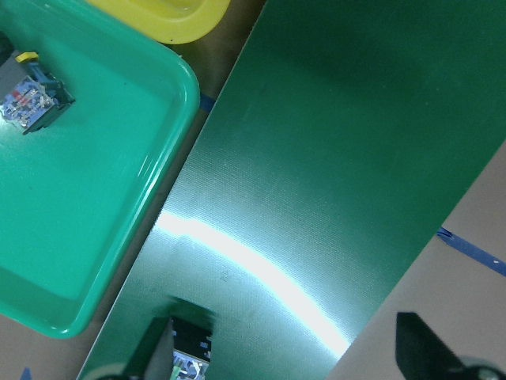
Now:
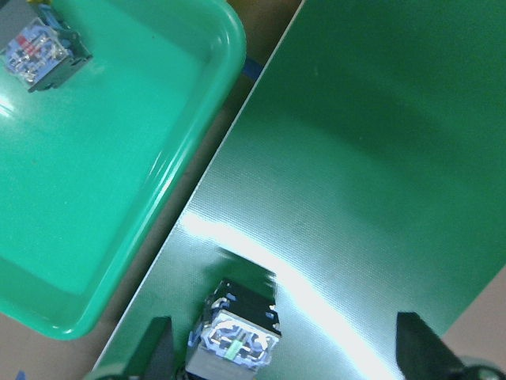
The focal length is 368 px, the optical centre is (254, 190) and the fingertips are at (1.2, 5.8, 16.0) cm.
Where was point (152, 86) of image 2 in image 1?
[126, 123]
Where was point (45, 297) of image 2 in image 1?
[44, 302]
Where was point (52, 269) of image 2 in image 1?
[49, 278]
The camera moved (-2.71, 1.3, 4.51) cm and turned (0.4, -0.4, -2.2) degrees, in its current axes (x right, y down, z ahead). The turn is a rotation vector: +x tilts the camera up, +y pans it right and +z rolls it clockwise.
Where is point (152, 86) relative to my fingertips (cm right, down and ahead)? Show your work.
Match in image 1: (126, 123)
Lens distortion: small
With the camera's turn undone = (126, 123) rotated by (-0.4, 0.4, 2.2) degrees = (132, 121)
Parallax in y = 121 - 86 = 35 px
Pixels from centre = 121 - 190 = -69 px
Depth = (focal length * move down - pixels from centre * move ahead) / parallax = (368 * 1.3 - (-69) * 4.51) / 35 = (478.4 - (-311.19)) / 35 = 789.59 / 35 = 22.6 cm
Right of the camera = (x - centre x) * depth / focal length = (152 - 254) * 22.6 / 368 = -6.3 cm
Down from the camera = (y - centre y) * depth / focal length = (86 - 190) * 22.6 / 368 = -6.4 cm
Offset = (right, down, depth) - fingertips = (-6.3, -6.4, 22.6) - (1.2, 5.8, 16.0) = (-7.5, -12.2, 6.6) cm
Is that point where the fingertips would close? no
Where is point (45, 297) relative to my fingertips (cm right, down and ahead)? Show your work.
Match in image 1: (44, 302)
Lens distortion: small
With the camera's turn undone = (44, 302) rotated by (-0.4, 0.4, 2.2) degrees = (43, 296)
Parallax in x = 43 - 45 = -2 px, too small to triangulate
Estimated depth ≈ 26.4 cm
Right of the camera = (x - centre x) * depth / focal length = (45 - 254) * 26.4 / 368 = -15.0 cm
Down from the camera = (y - centre y) * depth / focal length = (297 - 190) * 26.4 / 368 = 7.7 cm
Offset = (right, down, depth) - fingertips = (-15.0, 7.7, 26.4) - (1.2, 5.8, 16.0) = (-16.2, 1.9, 10.4) cm
Is that point where the fingertips would close? no
